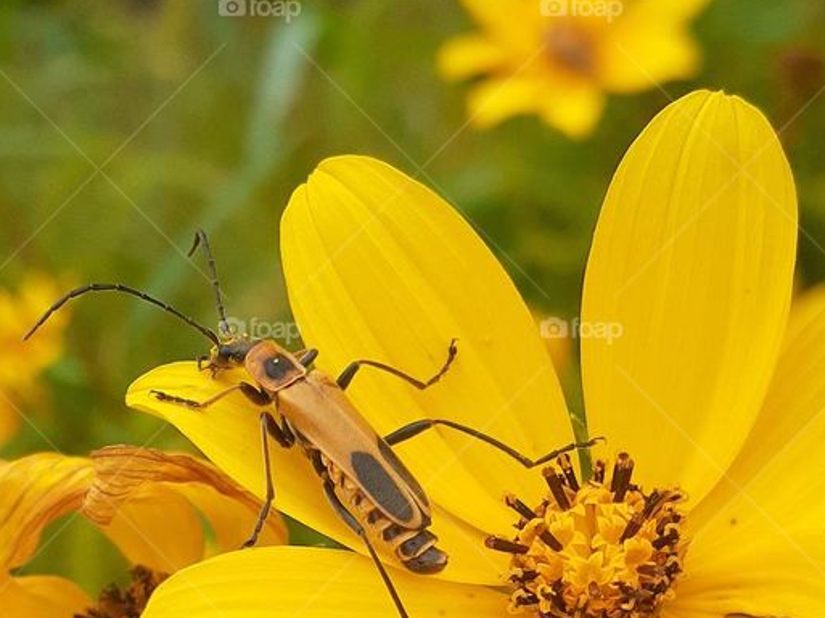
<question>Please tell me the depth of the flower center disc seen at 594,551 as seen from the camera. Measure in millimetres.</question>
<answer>120 millimetres</answer>
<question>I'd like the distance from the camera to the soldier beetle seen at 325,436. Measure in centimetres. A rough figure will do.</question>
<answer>11 centimetres</answer>
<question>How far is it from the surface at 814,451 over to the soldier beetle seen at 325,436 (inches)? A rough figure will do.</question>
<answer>1 inch</answer>
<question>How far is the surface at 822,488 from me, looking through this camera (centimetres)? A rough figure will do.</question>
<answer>11 centimetres</answer>
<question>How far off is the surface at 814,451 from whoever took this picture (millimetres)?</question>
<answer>113 millimetres</answer>
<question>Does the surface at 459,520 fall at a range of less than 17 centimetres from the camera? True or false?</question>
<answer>true</answer>
